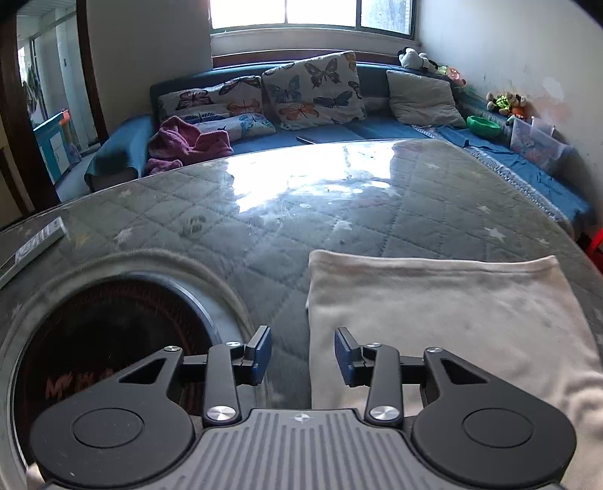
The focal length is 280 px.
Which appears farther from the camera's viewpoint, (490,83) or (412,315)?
(490,83)

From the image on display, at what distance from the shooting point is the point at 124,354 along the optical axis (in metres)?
0.183

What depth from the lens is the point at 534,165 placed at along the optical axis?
1.269m

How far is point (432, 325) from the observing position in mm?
193

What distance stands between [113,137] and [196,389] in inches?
52.87

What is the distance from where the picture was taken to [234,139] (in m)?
1.288

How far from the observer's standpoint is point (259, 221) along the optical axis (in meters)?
0.290

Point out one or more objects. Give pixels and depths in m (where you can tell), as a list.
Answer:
- cream-white garment [444, 312]: 0.201 m
- round dark cooktop inset [108, 351]: 0.183 m
- purple garment [188, 141]: 1.183 m
- blue corner sofa [338, 130]: 1.443 m
- glass-topped table [301, 211]
- flat box [31, 245]

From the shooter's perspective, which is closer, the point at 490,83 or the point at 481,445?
the point at 481,445

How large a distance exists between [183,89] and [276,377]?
1728mm

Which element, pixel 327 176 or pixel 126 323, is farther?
pixel 327 176

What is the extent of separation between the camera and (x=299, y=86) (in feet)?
4.651

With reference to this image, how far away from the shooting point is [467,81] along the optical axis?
1.761 m

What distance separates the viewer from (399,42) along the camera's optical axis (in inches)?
79.55

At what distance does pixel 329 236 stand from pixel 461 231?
0.154 m

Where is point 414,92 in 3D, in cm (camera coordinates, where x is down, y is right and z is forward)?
(-123.2, 79.8, 161.0)

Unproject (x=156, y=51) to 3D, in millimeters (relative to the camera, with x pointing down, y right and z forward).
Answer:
(-1284, -878, 1142)

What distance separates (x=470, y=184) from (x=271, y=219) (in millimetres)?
308
